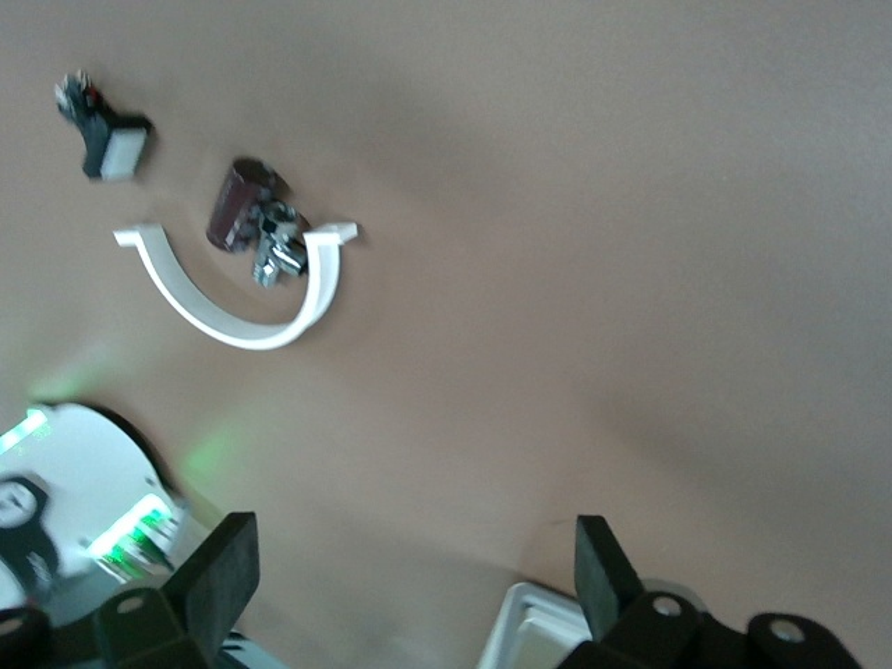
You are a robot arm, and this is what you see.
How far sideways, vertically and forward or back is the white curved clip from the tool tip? 0.163 m to the left, 0.049 m up and 0.260 m forward
